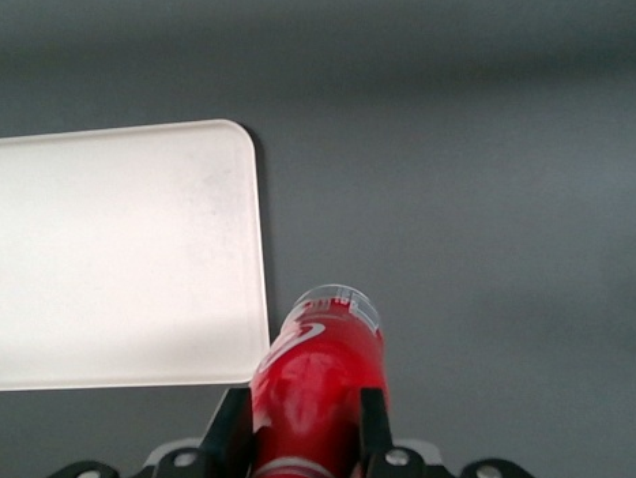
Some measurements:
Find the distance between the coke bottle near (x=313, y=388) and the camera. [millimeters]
151
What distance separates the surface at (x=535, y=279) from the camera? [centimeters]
51.4
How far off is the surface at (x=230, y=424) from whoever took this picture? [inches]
5.1
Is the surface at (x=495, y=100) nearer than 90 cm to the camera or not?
Yes.
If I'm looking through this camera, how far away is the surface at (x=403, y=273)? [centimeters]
52.7
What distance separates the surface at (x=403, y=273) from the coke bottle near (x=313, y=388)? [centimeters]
38.6
